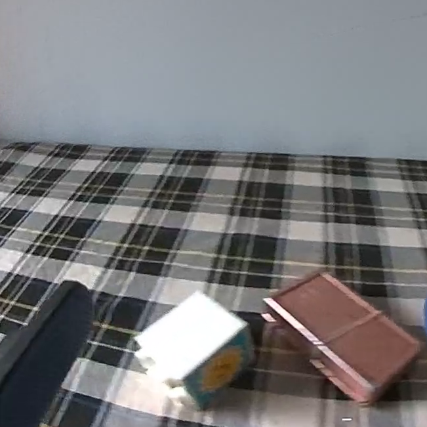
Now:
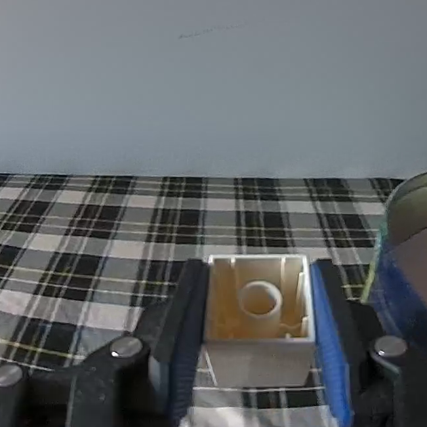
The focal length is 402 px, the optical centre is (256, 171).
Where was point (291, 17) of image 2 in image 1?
out of view
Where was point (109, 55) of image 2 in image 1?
[352, 26]
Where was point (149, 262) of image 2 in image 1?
out of view
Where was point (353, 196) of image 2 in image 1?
out of view
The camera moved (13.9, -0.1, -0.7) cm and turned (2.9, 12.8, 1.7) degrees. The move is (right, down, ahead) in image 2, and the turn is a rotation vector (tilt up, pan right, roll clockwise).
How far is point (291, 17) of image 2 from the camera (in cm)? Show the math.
Same point in image 1: out of view, so can't triangulate
Depth by eye ≈ 34.0 cm
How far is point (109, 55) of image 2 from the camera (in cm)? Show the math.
Same point in image 1: (352, 26)
Lens distortion: too large to triangulate
Depth by eye ≈ 34.0 cm
